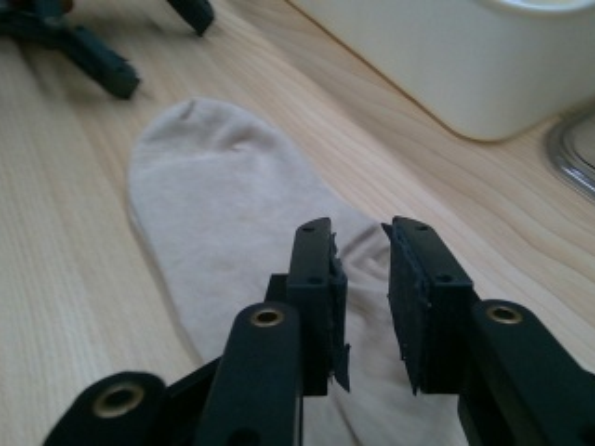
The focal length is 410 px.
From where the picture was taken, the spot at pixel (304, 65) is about 0.271 meters away.
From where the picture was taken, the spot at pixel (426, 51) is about 0.210 meters away.
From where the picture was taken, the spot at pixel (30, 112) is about 0.250 meters away.
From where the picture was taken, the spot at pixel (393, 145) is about 0.219 meters away.
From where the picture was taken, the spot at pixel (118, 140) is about 0.231 meters away.
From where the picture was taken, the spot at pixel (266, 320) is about 0.063 meters away.
